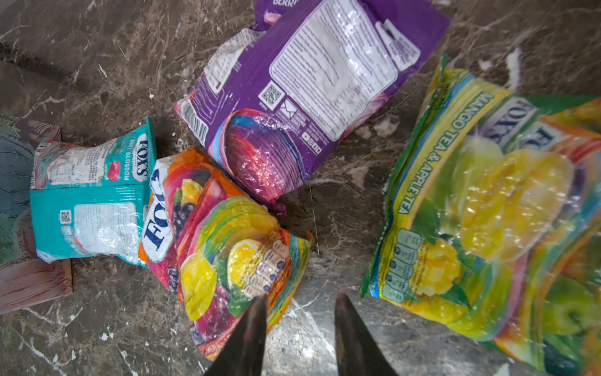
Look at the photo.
As a diptych made by cutting this image in two, which panel shows the fruit-print packet at (487, 259), right or left? -> right
To make the fruit-print packet at (487, 259) as far from the camera as the teal packet at (90, 188), which way would the fruit-print packet at (487, 259) need to move, toward the camera or away from the camera? -> away from the camera
Suppose the teal packet at (90, 188) stays put and the gripper edges right from the camera's view. Does the gap between them shrink? -> no
After a quarter turn to the right, which edge would the teal packet at (90, 188) be closer to, the top or bottom? -> top
If a person has spotted the fruit-print packet at (487, 259), is looking rightward in the picture the right advice for finding the purple packet at (293, 84)? -> no
Which of the fruit-print packet at (487, 259) or the teal packet at (90, 188) would a ball rolled straight from the camera at constant speed take longer to hit, if aimed at each in turn? -> the teal packet
